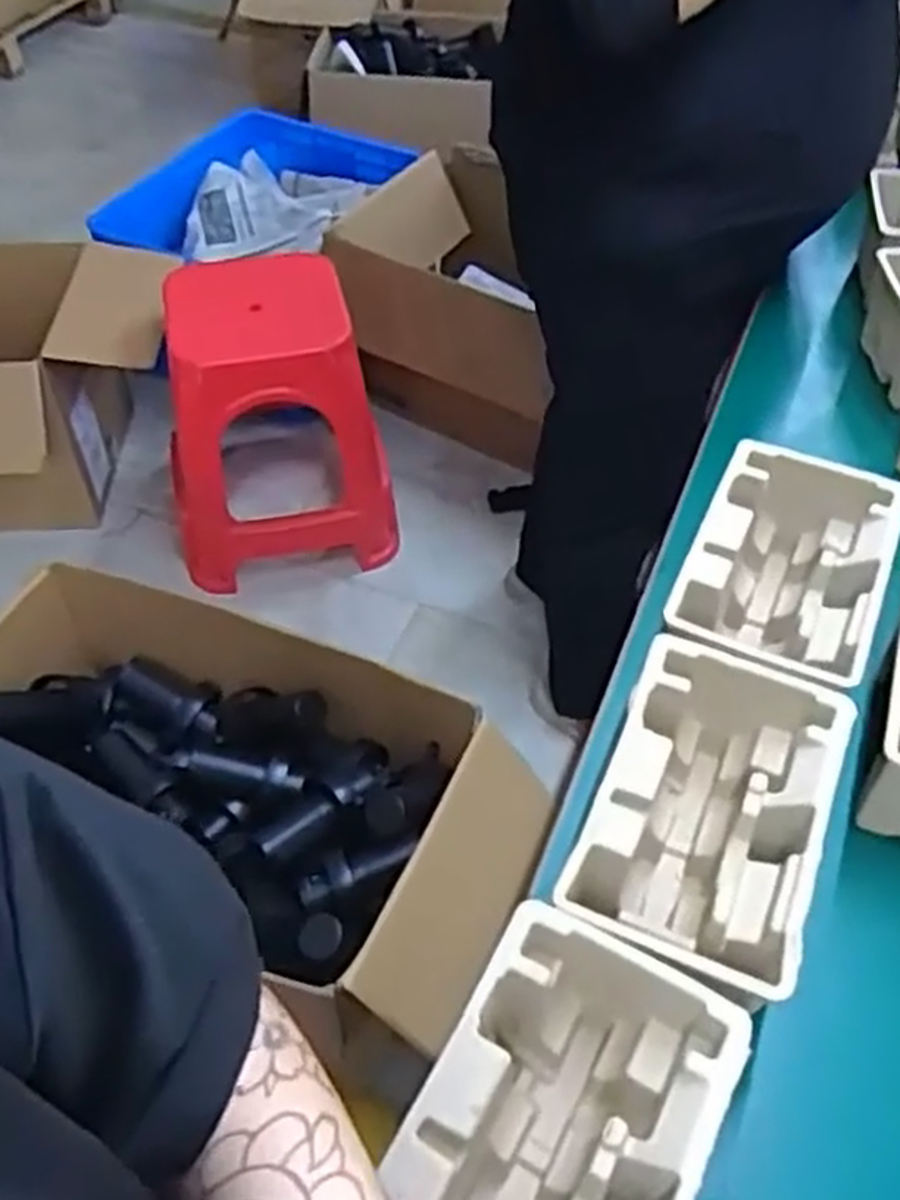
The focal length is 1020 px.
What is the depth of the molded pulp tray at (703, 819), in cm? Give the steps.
Edge pixels: (784, 673), (669, 961)
Physical size ≈ 20.9 cm
Size in pixels = √((784 - 669)² + (961 - 673)²) = 310 px
Distance = focal length · physical size / size in pixels = 1020 · 20.9 / 310 = 68.8 cm
